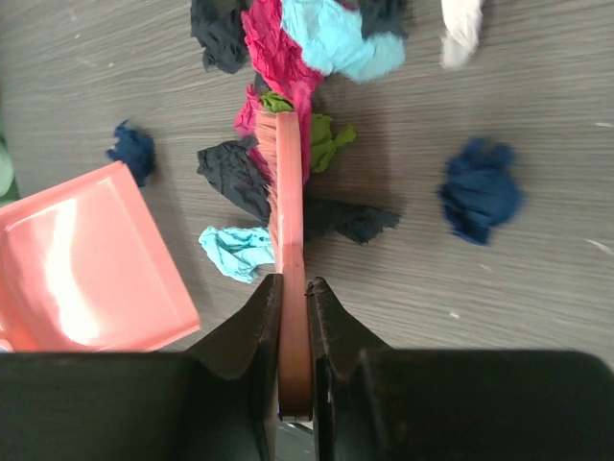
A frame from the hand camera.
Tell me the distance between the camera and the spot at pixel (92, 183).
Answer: 0.298 m
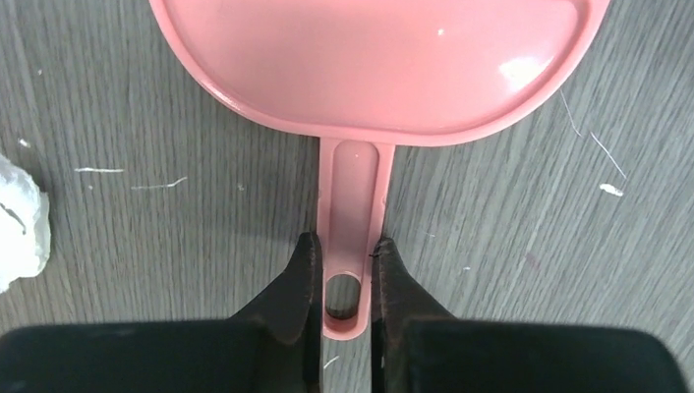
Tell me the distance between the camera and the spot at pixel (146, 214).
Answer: 0.145 m
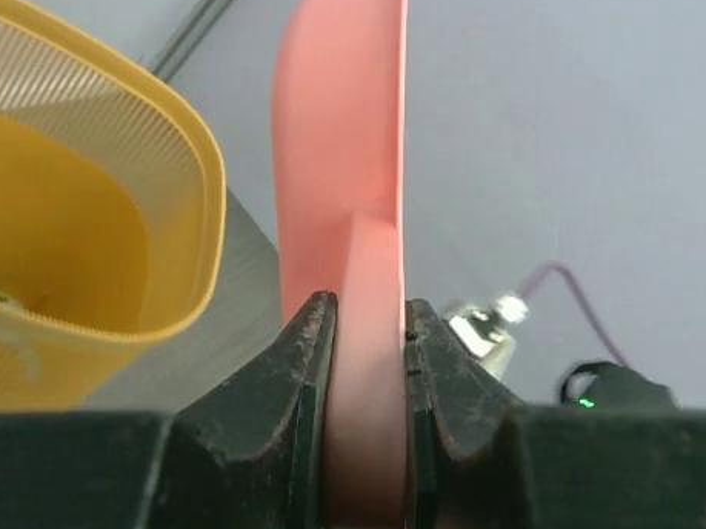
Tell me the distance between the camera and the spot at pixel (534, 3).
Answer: 0.757 m
